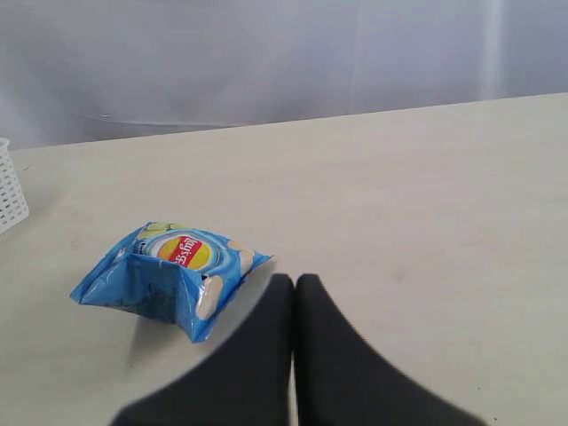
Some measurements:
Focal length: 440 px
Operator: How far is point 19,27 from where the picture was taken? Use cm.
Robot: 74.1 cm
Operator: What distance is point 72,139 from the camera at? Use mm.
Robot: 860 mm
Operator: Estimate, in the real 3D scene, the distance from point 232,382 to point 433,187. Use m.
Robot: 0.443 m
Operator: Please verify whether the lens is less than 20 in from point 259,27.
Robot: No
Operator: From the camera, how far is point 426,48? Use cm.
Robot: 72.9 cm
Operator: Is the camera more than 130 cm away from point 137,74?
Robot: No
